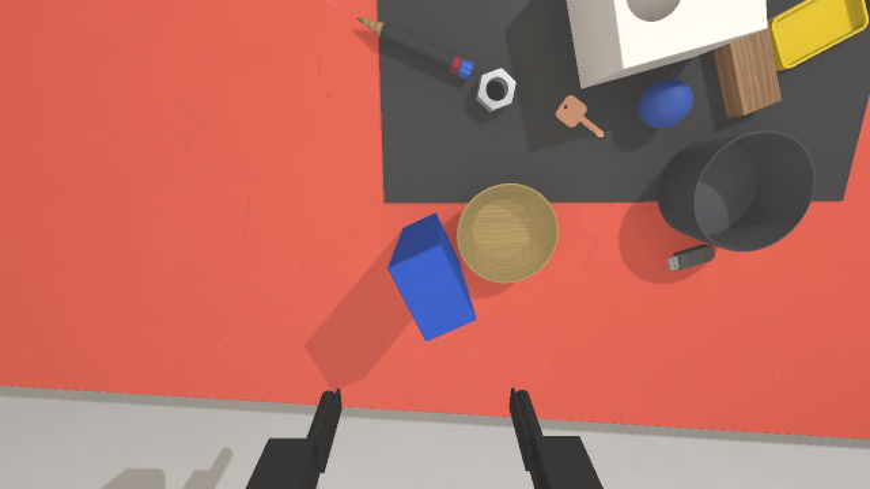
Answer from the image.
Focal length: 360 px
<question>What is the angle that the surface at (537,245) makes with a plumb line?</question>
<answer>Approx. 39 degrees</answer>
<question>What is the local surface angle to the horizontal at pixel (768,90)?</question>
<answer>Approx. 0 degrees</answer>
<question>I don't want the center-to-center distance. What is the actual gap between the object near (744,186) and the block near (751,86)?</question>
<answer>Approx. 19 millimeters</answer>
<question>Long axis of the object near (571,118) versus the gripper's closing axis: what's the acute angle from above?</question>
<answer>Approx. 34 degrees</answer>
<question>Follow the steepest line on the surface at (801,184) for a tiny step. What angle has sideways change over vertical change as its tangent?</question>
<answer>Approx. 1 degree</answer>
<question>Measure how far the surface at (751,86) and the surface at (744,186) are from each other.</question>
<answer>Approx. 98 millimeters</answer>
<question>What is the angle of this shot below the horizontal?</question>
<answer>Approx. 77 degrees</answer>
